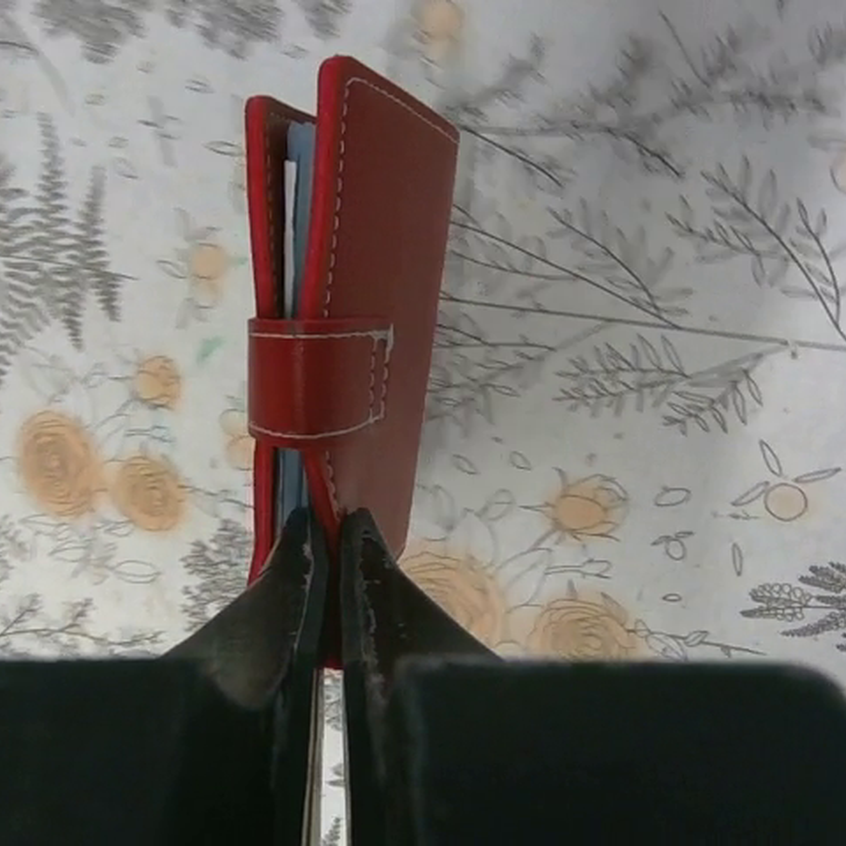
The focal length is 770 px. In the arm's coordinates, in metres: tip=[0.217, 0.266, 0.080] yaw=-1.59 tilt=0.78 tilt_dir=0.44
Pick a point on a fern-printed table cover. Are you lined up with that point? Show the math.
Fern-printed table cover: pixel (751, 441)
Where the gripper would land if it went straight down: (402, 479)
Error right in the picture ≈ 0.077 m
Error up in the picture ≈ 0.008 m
Picture right, in the arm's axes = (cos(yaw), sin(yaw)) = (cos(-1.59), sin(-1.59)) = (-0.019, -1.000)
Picture up, in the arm's axes = (-sin(yaw), cos(yaw)) = (1.000, -0.019)
Move = error right × picture right + error up × picture up = 0.077 × (-0.019, -1.000) + 0.008 × (1.000, -0.019) = (0.007, -0.077) m
New position = tip + move = (0.217, 0.266) + (0.007, -0.077) = (0.224, 0.189) m
Length of the move = √(0.007² + (-0.077)²) = 0.077 m
Lined up (within 0.02 m)? 0.077 ≥ 0.02, so no
